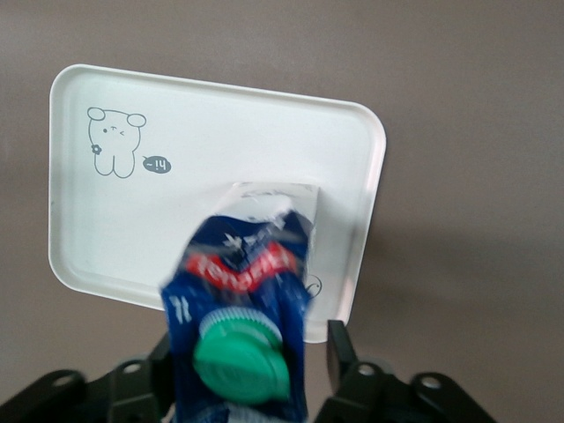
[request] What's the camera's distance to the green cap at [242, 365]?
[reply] 4.2in
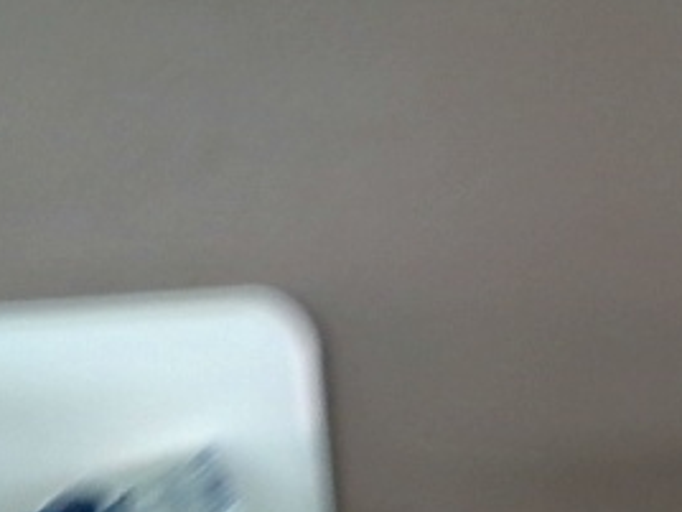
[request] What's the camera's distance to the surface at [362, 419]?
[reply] 19.5in
